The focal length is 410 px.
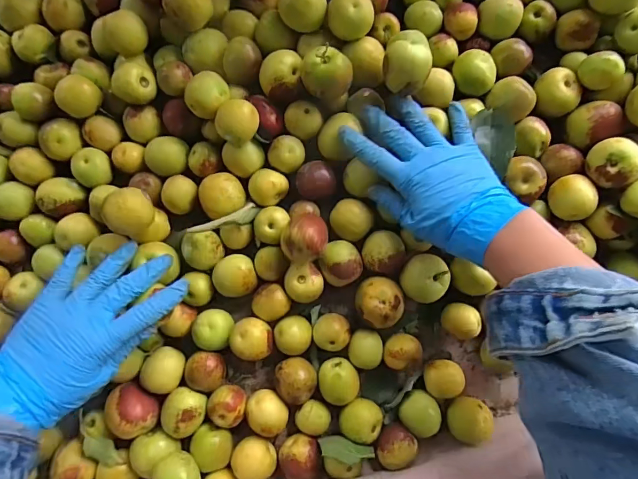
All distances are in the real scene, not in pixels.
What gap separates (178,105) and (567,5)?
36.6cm

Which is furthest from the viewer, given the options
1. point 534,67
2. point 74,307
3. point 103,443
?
point 534,67

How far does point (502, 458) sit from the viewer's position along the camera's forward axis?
0.339m

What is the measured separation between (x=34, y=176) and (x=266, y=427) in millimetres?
301

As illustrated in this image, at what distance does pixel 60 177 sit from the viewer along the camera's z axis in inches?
14.71

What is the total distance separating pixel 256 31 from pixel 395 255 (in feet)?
0.784

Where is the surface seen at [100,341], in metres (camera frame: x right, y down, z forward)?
(-0.163, 0.076, 0.308)

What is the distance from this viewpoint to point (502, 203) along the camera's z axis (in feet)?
0.983

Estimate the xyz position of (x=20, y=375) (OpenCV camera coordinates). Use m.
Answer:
(-0.209, 0.095, 0.289)

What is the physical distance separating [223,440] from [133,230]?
198 mm

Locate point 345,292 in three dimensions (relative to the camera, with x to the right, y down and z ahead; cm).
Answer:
(2.5, 4.9, 38.9)

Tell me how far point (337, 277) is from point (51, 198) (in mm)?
262

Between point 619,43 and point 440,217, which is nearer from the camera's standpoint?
point 440,217

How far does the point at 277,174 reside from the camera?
37.8cm

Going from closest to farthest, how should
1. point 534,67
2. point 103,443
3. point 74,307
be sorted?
point 74,307, point 103,443, point 534,67

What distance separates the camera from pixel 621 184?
337mm

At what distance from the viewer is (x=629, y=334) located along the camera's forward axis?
188 millimetres

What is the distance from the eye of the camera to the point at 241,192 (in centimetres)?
38.0

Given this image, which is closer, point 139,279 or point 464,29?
point 139,279

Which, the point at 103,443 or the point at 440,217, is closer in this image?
the point at 440,217

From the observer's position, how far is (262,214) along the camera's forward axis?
368 millimetres

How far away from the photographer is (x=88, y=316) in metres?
0.309

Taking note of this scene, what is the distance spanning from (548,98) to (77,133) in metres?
0.426
